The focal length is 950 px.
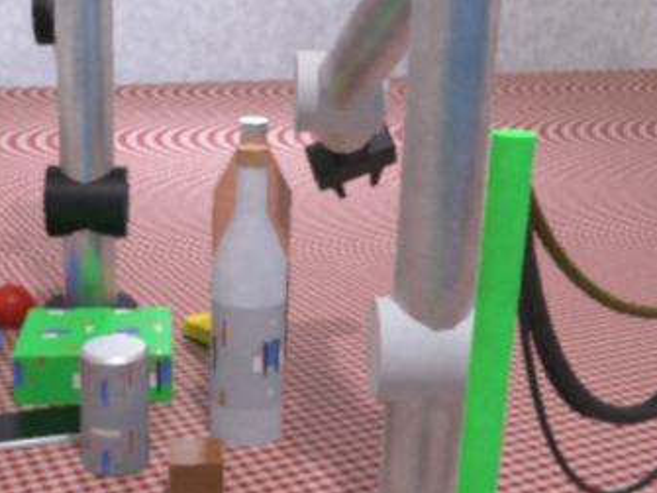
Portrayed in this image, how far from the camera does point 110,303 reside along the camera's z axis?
1235 mm

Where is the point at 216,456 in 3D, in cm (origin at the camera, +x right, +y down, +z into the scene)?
(-10.2, 18.8, 83.4)

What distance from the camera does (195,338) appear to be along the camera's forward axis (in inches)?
48.16

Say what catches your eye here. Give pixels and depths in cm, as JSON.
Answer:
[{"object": "box", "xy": [61, 338], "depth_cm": 105.6}, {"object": "block", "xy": [195, 476], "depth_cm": 82.2}, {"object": "phone", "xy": [8, 431], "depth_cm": 93.8}]

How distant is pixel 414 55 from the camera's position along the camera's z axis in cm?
67.1

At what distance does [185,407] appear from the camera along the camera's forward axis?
1036mm

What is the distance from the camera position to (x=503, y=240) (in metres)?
0.448

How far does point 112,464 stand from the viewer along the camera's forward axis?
872 millimetres

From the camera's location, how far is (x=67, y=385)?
1020 millimetres

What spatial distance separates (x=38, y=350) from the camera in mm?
1019

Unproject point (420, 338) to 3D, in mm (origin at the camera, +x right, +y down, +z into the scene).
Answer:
(65, 68, 695)
